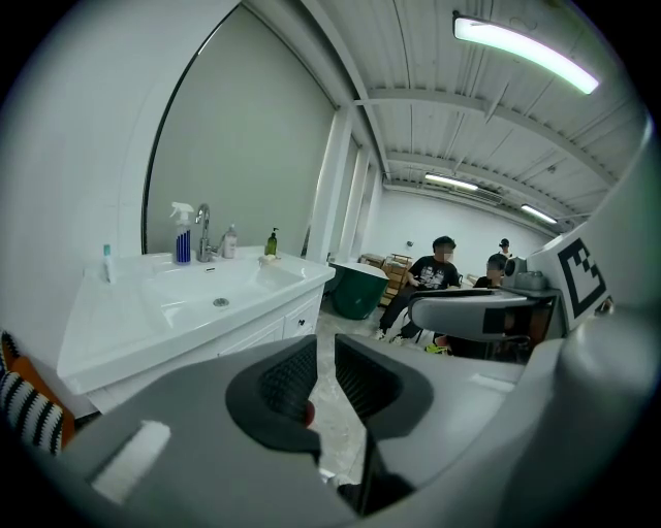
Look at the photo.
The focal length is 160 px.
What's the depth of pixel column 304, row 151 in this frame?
1.30 metres

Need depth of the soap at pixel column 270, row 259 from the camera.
0.84 metres

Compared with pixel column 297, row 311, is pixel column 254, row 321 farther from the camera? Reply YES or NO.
NO

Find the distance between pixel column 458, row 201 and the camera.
3.38 metres

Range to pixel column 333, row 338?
1.44 metres

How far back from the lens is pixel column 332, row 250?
2.56 metres

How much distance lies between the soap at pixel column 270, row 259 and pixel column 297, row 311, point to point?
0.34 metres

